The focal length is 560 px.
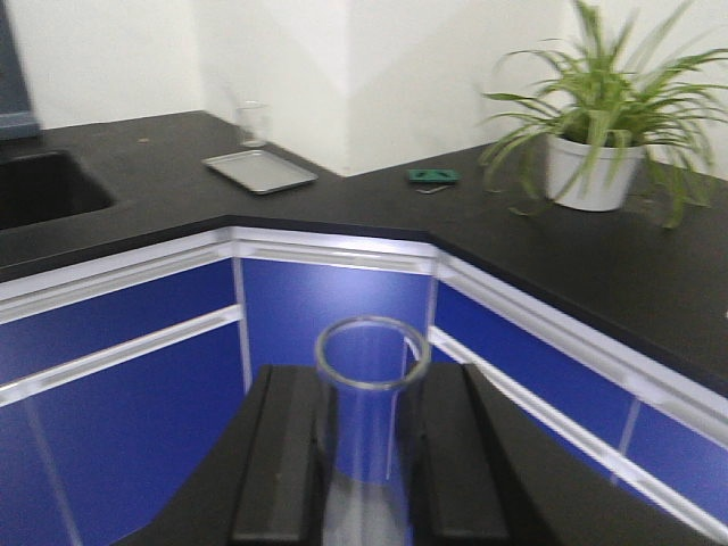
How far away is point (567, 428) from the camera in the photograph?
0.894m

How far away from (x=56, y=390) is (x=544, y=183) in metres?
1.011

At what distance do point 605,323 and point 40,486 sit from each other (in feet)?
3.285

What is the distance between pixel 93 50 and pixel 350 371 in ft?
5.279

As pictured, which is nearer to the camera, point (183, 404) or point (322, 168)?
point (183, 404)

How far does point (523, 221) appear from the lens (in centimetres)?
102.3

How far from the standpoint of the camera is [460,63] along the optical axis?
129.1 centimetres

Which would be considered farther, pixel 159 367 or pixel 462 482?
pixel 159 367

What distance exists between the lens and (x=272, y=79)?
1.329 m

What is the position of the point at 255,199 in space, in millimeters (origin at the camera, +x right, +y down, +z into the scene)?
(-208, -105, 1083)

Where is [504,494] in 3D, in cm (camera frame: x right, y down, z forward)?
(1.9, 3.3, 7.7)

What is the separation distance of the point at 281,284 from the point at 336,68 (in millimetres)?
444

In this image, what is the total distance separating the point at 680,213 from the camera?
1.038 metres

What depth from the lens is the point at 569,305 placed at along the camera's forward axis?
78.3 centimetres

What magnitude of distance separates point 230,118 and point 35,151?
1.599 ft

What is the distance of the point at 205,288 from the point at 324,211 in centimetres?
27.6

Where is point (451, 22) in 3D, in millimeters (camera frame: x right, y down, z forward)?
(190, -504, 1229)

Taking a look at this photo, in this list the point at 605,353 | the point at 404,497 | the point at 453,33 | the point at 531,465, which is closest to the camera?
the point at 531,465

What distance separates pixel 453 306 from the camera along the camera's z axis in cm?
103.3

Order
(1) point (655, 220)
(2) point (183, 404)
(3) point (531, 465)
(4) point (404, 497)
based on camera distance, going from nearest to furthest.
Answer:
(3) point (531, 465) < (4) point (404, 497) < (1) point (655, 220) < (2) point (183, 404)

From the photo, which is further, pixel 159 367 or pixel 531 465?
pixel 159 367

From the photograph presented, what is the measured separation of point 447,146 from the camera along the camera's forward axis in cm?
136.9

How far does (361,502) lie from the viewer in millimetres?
100
